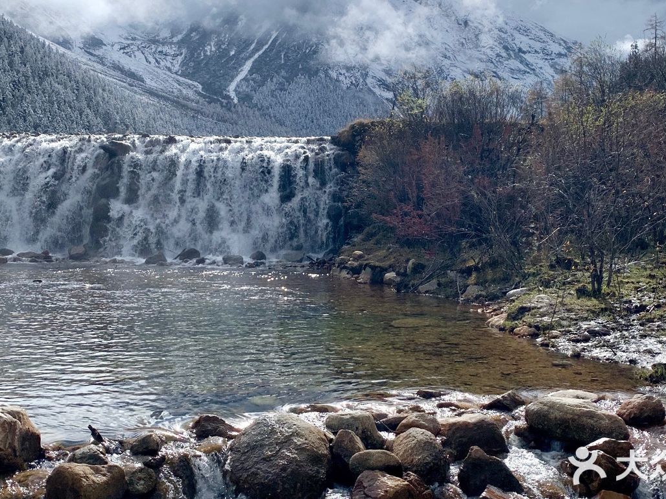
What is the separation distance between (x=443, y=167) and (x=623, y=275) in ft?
44.6

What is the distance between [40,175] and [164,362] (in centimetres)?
3971

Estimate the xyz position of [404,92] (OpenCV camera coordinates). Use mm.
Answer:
(5534, -12101, 48657)

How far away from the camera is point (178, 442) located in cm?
1074

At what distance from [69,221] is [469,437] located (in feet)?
146

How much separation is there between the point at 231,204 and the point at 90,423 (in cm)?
3669

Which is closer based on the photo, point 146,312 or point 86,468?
point 86,468

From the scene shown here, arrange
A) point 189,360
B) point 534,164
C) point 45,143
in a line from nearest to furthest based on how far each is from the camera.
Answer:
point 189,360
point 534,164
point 45,143

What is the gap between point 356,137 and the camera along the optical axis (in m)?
48.3

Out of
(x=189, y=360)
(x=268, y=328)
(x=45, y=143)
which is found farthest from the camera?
(x=45, y=143)

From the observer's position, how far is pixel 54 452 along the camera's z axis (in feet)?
33.4

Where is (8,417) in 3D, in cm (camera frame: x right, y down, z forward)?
(-504, 261, 980)

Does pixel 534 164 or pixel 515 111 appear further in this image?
pixel 515 111

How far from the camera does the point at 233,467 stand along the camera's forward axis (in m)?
9.76

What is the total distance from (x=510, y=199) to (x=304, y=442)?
2432 centimetres

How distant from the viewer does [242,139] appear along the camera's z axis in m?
54.3

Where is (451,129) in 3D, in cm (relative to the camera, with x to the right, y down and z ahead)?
(739, -750, 3942)

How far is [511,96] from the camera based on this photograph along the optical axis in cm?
4789

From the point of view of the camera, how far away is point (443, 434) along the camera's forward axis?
1090cm

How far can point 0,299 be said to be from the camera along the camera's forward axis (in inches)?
1016

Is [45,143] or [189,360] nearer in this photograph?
[189,360]

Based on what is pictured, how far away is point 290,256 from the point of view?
4395 cm

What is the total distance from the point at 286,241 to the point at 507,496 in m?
37.5
